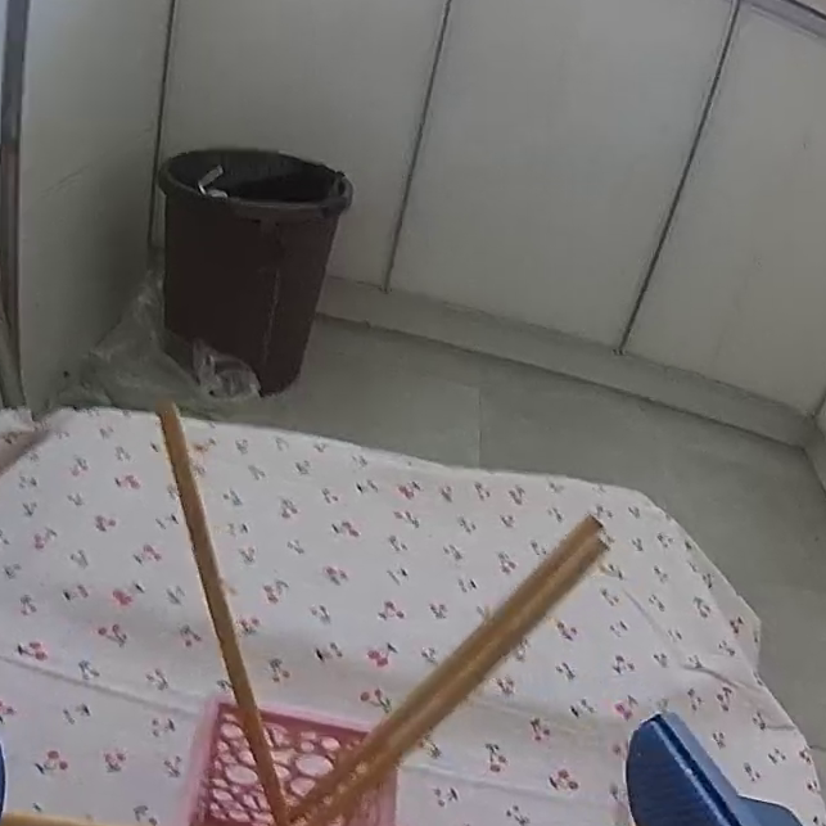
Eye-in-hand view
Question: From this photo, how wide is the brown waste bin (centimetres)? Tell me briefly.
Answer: Maybe 21.0cm.

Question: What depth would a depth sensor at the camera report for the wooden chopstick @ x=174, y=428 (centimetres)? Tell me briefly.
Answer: About 27.4cm from the camera.

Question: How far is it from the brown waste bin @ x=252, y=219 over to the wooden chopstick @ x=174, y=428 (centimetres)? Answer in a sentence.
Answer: My estimate is 70.0cm.

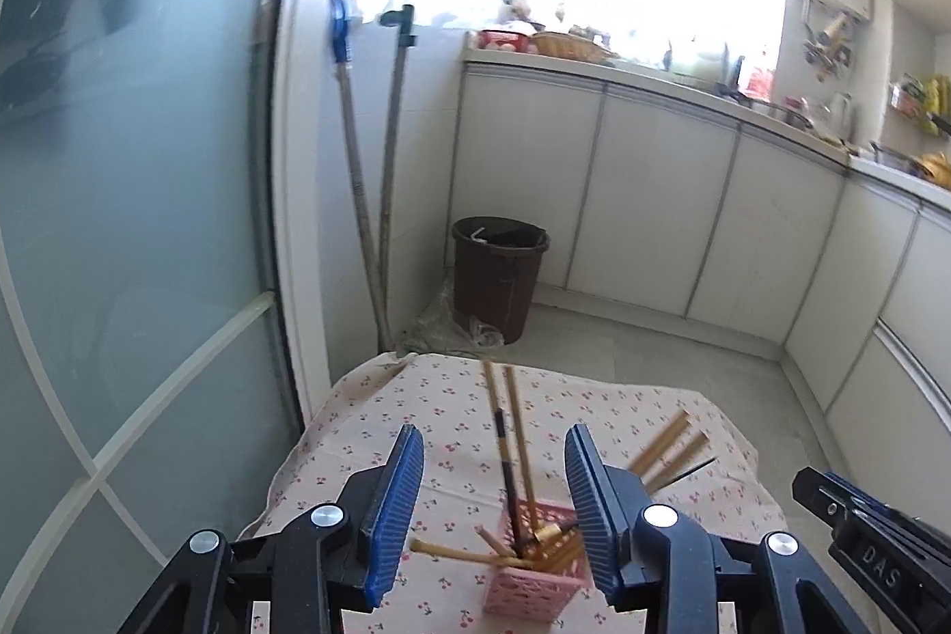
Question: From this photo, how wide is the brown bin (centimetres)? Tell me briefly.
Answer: Maybe 20.8cm.

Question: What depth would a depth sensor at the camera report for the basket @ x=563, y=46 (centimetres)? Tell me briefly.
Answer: About 101.7cm from the camera.

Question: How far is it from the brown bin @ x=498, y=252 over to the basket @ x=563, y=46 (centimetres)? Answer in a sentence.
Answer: My estimate is 67.7cm.

